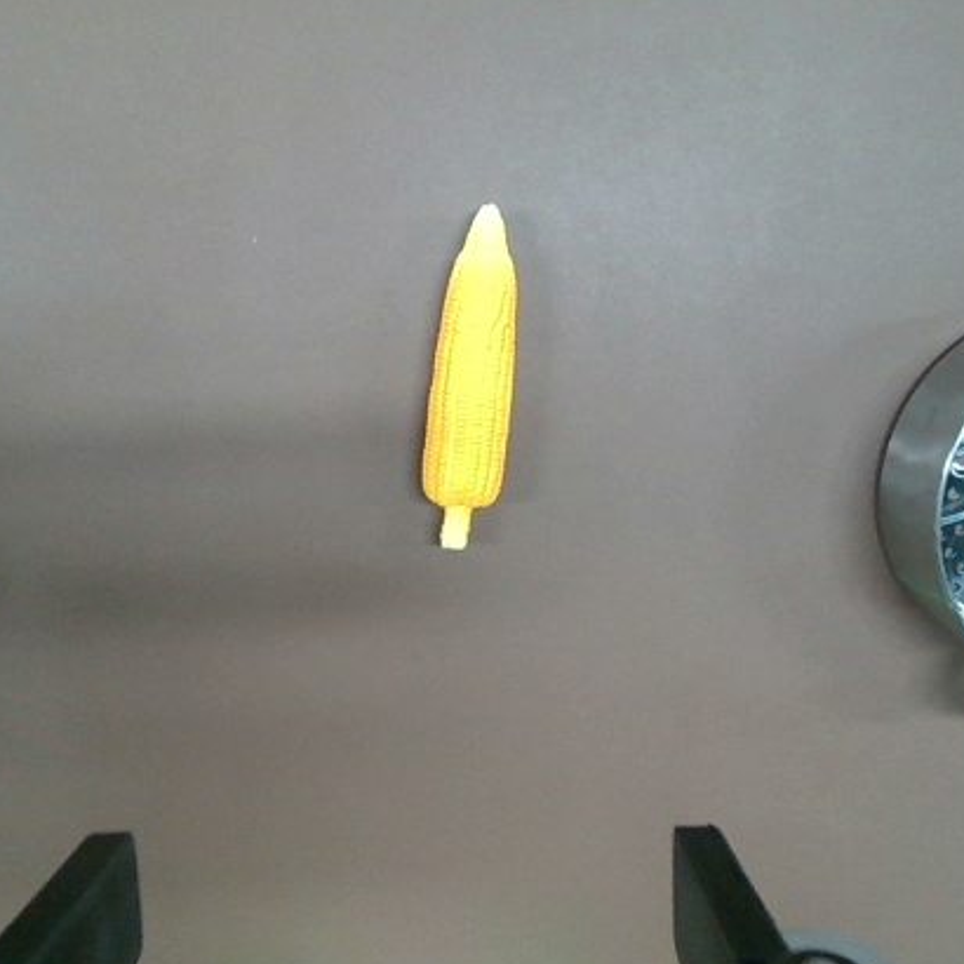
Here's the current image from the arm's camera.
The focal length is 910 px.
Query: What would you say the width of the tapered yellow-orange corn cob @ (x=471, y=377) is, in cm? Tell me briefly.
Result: To fit around the tapered yellow-orange corn cob @ (x=471, y=377), the fingers should spread 5.0 cm.
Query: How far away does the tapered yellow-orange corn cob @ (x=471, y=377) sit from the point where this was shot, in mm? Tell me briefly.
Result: The distance from the camera to the tapered yellow-orange corn cob @ (x=471, y=377) is 542 mm.
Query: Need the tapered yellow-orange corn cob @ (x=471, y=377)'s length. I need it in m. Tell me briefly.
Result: The real-world length of the tapered yellow-orange corn cob @ (x=471, y=377) comes to approximately 0.209 m.
